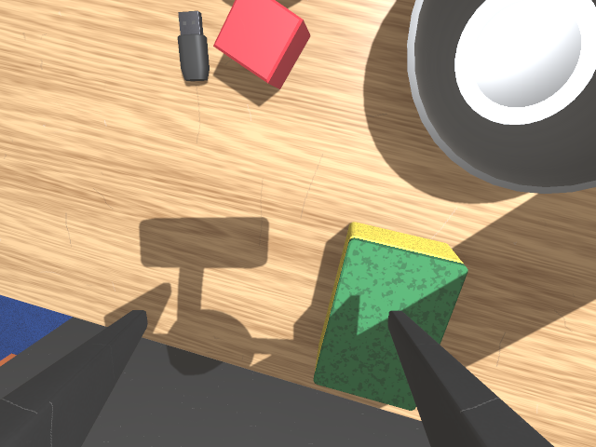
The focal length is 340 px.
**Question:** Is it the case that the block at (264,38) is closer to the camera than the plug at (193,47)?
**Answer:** yes

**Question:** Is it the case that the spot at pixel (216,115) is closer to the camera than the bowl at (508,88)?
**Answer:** no

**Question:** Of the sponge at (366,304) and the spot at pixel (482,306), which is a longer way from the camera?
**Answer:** the spot at pixel (482,306)

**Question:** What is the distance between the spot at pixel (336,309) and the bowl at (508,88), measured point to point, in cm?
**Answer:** 14.7cm

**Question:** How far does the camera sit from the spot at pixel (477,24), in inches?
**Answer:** 6.7in

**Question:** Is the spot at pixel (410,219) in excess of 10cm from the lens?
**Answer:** yes

